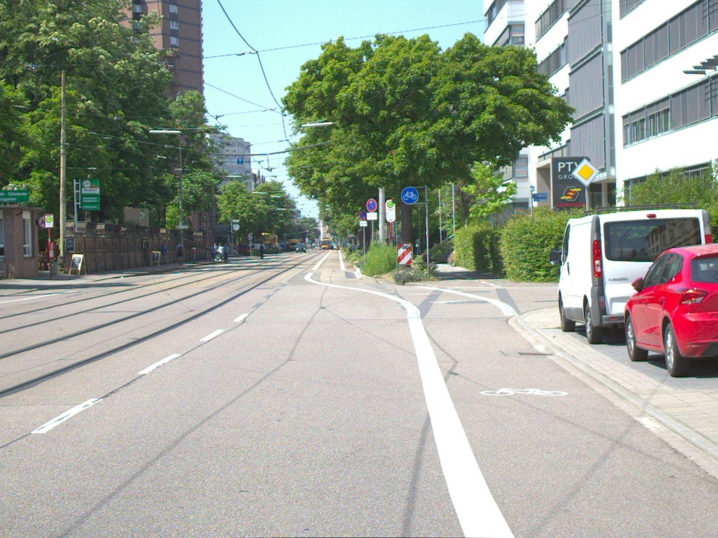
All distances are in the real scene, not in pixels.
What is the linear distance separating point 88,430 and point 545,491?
4.43m

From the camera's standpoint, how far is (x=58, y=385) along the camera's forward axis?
17004mm

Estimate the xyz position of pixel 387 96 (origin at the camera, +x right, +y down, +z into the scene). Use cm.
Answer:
(101, -610, 5454)

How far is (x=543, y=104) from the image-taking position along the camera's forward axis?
5583 cm

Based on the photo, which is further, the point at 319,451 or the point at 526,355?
the point at 526,355

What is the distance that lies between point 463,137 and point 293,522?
4523 cm

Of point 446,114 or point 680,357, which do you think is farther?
point 446,114

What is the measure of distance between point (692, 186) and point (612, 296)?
31.1 m

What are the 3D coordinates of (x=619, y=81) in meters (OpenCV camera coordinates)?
(12.98, -9.26, 76.51)

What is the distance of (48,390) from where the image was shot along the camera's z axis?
1648 cm

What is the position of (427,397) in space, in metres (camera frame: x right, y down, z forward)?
(0.70, 1.31, 15.73)

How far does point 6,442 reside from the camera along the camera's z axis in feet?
38.5

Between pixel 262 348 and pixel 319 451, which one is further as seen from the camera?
pixel 262 348

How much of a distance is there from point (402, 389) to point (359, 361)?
401 centimetres

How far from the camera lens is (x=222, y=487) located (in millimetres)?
9740

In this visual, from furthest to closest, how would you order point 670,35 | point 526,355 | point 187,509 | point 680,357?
point 670,35 > point 526,355 > point 680,357 > point 187,509

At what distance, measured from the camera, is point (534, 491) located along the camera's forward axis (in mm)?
9713

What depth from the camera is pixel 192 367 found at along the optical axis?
62.4 feet

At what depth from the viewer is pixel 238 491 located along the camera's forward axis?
31.5ft

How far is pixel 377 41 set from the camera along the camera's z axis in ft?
196

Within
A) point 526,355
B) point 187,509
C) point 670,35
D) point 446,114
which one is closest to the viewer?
point 187,509

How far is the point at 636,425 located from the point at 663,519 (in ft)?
15.2

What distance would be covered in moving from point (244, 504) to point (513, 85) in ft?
155
